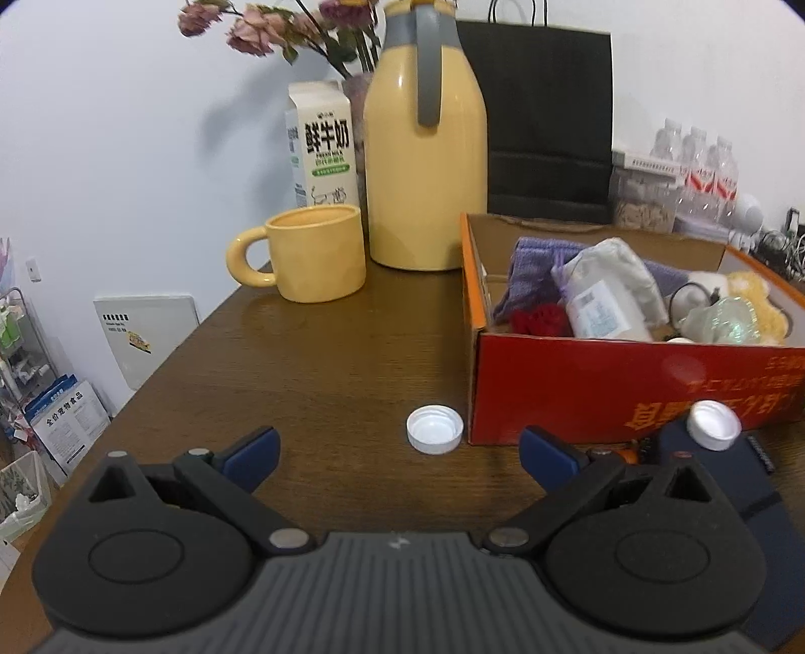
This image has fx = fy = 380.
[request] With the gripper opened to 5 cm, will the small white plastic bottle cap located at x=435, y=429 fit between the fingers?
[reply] yes
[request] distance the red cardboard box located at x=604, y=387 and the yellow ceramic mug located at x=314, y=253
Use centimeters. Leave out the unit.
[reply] 26
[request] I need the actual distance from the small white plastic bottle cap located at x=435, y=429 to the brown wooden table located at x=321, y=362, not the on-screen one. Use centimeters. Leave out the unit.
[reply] 11
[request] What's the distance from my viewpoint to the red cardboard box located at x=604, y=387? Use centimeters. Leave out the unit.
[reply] 16
